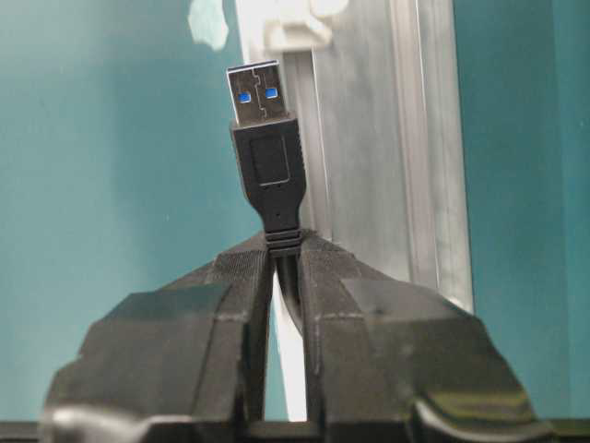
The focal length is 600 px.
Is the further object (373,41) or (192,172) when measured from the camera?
(192,172)

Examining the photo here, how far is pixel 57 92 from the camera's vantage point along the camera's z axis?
188 mm

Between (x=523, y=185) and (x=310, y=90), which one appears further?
(x=523, y=185)

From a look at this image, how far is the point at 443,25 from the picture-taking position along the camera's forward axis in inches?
6.87

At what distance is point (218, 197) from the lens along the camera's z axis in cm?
19.8

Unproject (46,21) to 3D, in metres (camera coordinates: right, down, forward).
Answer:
(-0.075, -0.064, 0.184)

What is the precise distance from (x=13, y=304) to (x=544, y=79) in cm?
19.2

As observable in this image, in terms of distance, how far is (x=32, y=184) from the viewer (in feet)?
0.63

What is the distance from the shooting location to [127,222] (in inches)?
7.78

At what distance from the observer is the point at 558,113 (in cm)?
20.1

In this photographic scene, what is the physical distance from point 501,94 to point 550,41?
0.02m

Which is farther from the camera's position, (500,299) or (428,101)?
(500,299)

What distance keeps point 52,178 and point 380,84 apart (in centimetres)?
10.8

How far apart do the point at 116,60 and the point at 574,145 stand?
0.15 meters

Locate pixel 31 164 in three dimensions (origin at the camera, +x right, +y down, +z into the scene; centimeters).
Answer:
(-8.3, -2.1, 19.2)

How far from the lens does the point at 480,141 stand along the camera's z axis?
0.20 metres

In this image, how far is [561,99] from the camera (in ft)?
0.66

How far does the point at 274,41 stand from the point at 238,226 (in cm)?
6.2

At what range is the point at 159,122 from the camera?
0.632 ft

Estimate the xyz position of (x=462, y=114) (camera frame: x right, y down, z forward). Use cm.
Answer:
(5.7, -3.8, 19.8)

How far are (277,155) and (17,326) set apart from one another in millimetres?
118
